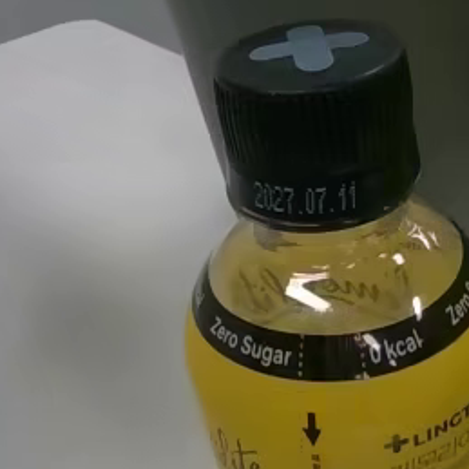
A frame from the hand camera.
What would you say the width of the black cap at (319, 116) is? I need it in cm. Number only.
2.9
